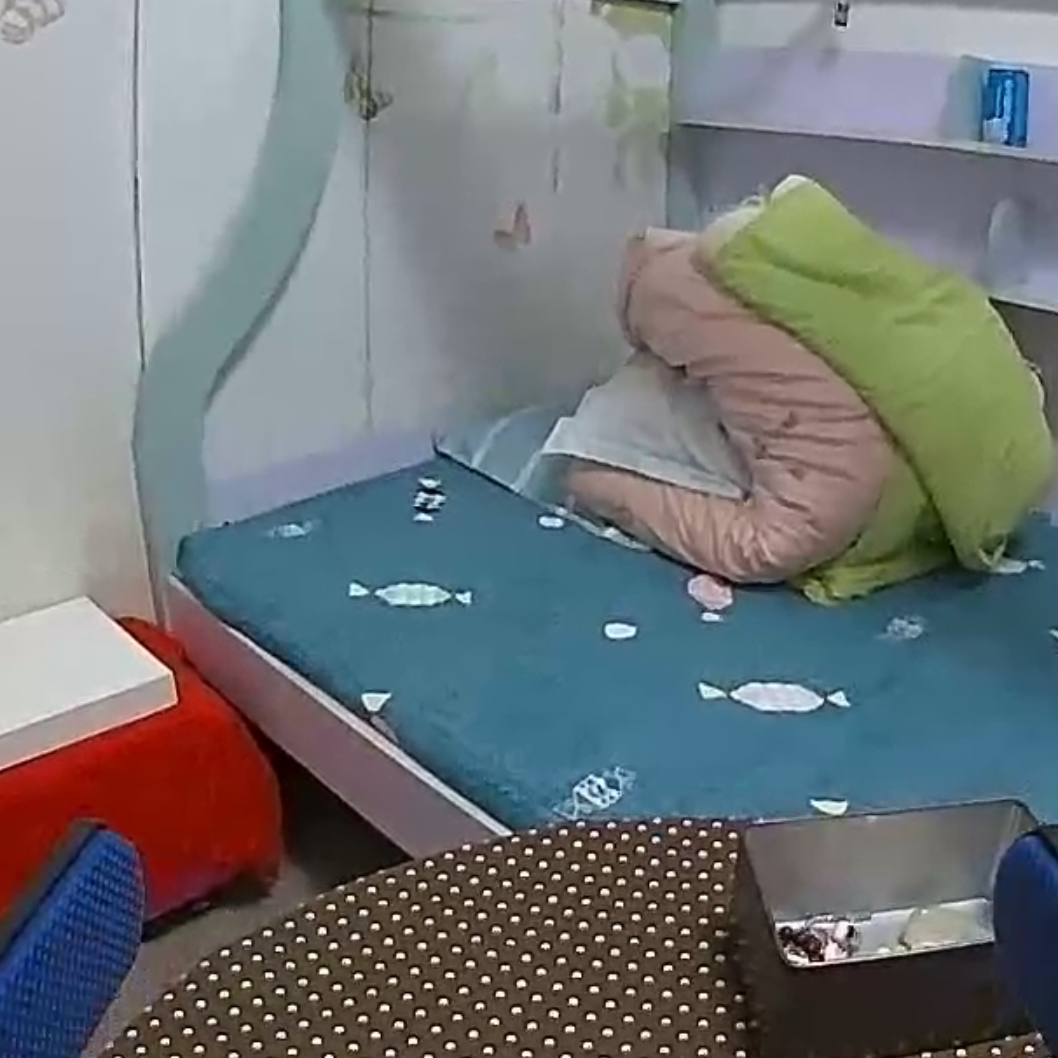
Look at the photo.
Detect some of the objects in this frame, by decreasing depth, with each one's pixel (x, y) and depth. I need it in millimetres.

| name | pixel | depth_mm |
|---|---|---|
| white pillow | [650, 419] | 1594 |
| blue can | [1004, 98] | 1543 |
| green blanket | [929, 355] | 1413 |
| pink blanket | [819, 463] | 1396 |

